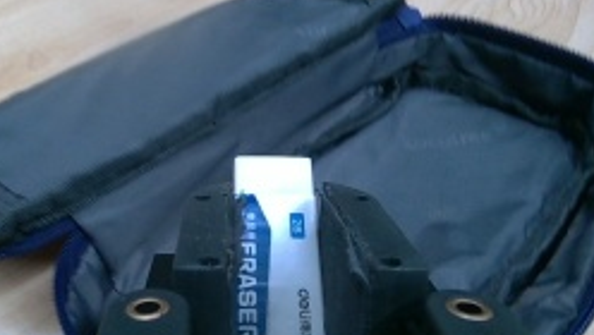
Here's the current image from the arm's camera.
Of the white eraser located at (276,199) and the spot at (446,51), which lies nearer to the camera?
white eraser located at (276,199)
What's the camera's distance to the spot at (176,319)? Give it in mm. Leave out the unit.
67
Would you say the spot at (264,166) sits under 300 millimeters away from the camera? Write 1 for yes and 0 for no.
1
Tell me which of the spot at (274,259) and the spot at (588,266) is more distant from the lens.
spot at (588,266)
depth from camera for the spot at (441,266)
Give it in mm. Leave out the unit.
179
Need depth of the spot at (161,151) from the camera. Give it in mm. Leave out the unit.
173
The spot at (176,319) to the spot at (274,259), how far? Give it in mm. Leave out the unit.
40
